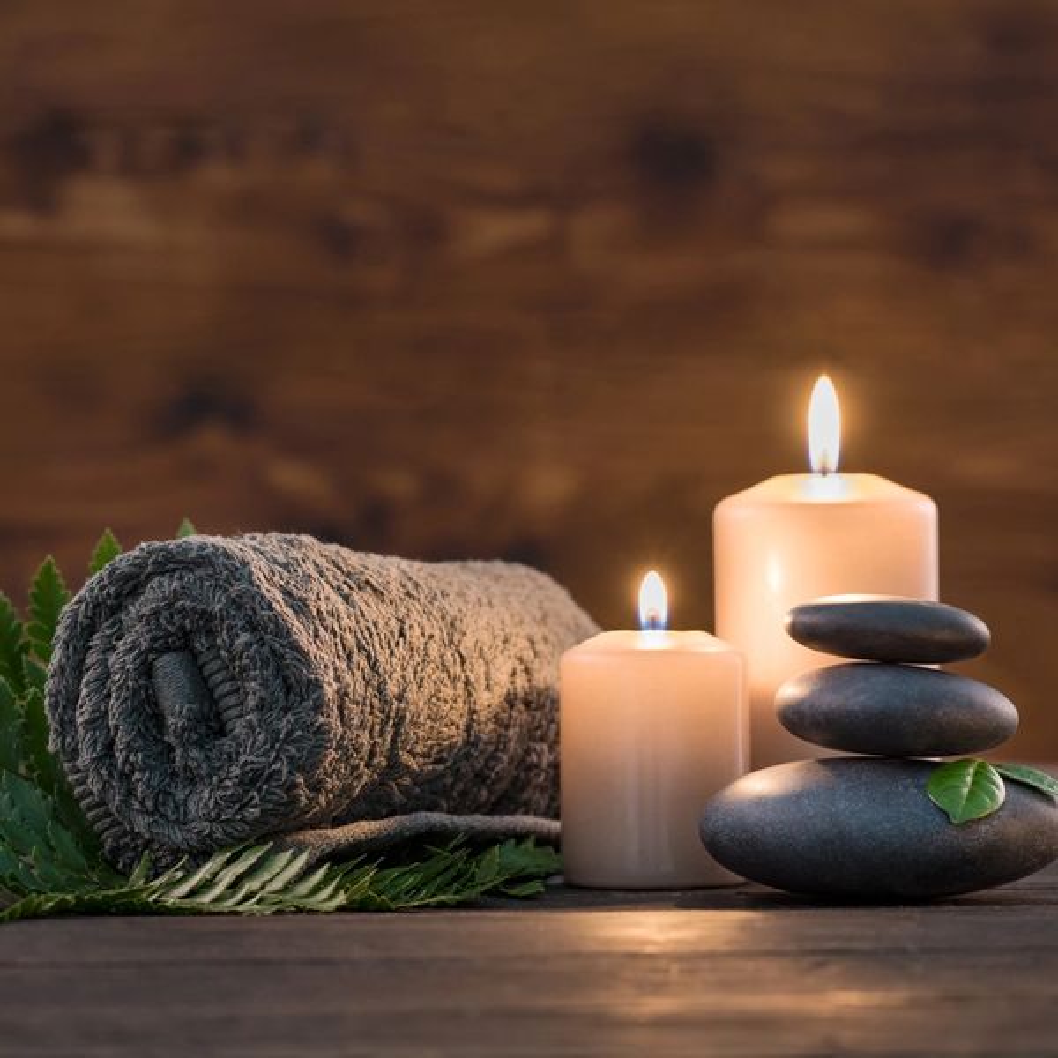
Q1. Let's figure out how wide the white pillar candle seen at (812, 563) is.
A1. 8.5 centimeters

Q2. Measure longest side of the top stone seen at (887, 630).
A2. 6.6 centimeters

Q3. From the white pillar candle seen at (812, 563), how far is the top stone seen at (887, 630)?
A3. 8.9 centimeters

